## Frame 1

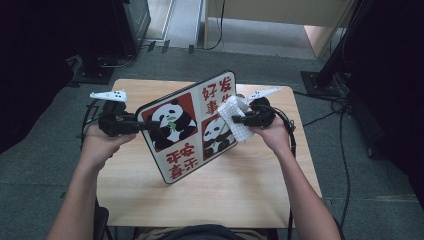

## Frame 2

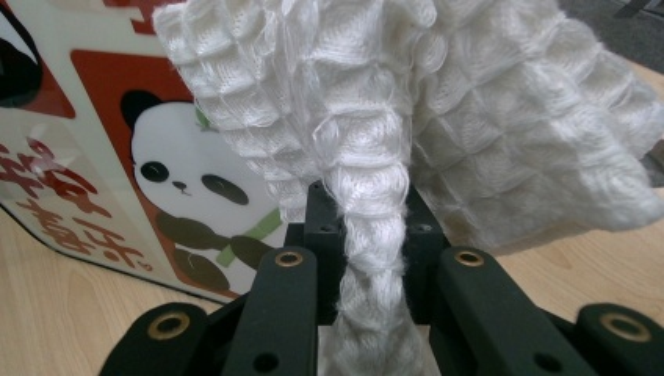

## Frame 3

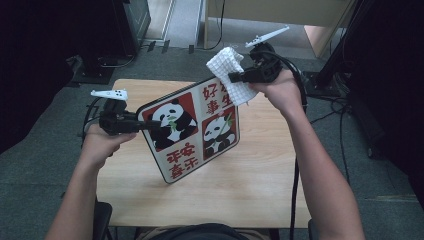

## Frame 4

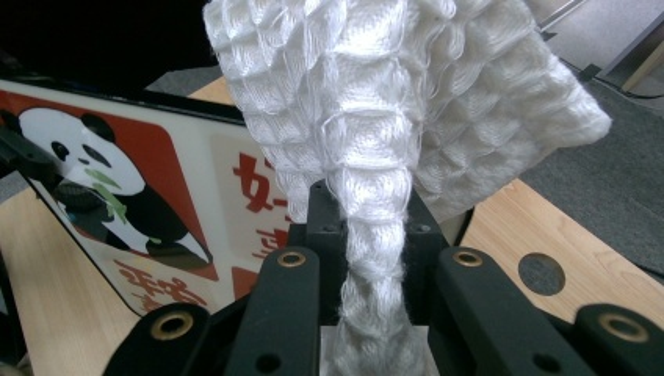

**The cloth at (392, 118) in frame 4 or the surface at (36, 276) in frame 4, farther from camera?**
the surface at (36, 276) in frame 4

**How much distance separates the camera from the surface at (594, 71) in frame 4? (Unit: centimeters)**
approx. 136.4cm

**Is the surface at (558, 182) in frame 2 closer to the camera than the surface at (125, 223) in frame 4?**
yes

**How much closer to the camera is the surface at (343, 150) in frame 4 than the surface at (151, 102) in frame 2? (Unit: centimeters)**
4.8cm

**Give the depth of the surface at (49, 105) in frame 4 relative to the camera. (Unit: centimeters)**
approx. 18.8cm

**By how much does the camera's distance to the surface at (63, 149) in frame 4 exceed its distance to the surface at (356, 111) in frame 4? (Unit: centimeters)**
approx. 13.7cm

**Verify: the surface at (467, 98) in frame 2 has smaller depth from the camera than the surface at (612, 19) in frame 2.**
yes

